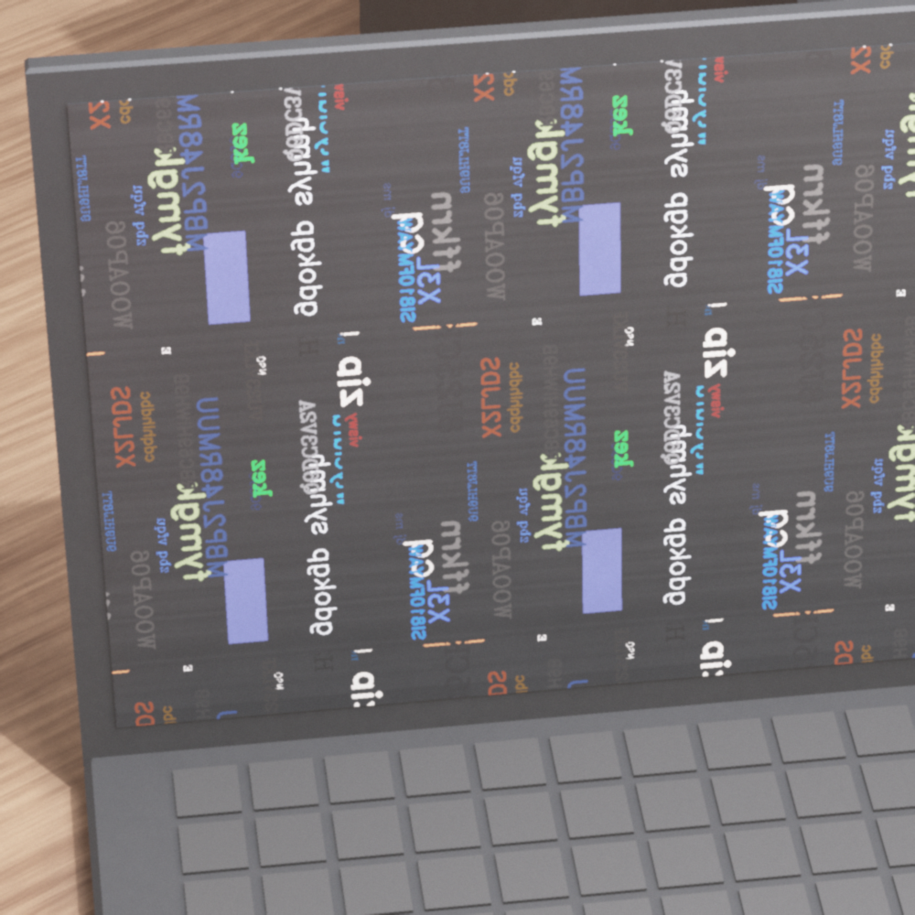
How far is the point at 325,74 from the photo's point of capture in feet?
2.910

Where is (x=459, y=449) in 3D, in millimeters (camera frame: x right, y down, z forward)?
(1, -2, 938)

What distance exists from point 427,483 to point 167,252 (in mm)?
90

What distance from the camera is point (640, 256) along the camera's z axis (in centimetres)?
91.9

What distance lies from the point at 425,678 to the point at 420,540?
40 millimetres

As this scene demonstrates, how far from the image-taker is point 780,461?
0.951 m

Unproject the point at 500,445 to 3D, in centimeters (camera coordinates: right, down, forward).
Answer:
(1.0, -0.3, 93.9)

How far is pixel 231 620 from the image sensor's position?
0.953 meters

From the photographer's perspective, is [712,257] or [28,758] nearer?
[712,257]

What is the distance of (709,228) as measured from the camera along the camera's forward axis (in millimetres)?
918

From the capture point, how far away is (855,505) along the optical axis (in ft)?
3.149

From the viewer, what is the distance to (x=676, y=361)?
3.064 feet

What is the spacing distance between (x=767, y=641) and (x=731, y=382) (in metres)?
0.076

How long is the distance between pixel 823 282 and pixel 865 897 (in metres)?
0.149

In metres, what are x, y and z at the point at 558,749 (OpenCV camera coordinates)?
(0.025, 0.073, 0.969)

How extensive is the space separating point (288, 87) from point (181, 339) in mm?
68

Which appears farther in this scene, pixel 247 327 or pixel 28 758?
pixel 28 758

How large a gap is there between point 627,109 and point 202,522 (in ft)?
0.478

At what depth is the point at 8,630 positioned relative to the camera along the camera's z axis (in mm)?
1020

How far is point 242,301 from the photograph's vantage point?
0.912m
